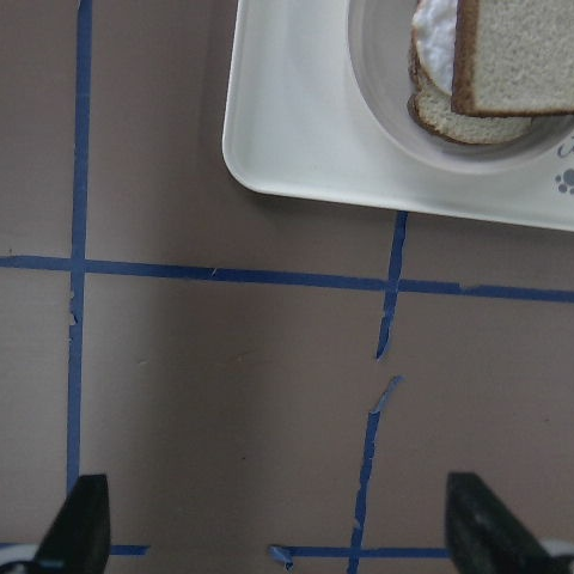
To bring the tool in line with the bread @ (521, 50), nudge it right.
The axial distance from the jaws to the bread @ (521, 50) is 21 cm.
In the wrist view, the vertical jog that puts the tool tip in line with the bread @ (521, 50) is 19 cm up.
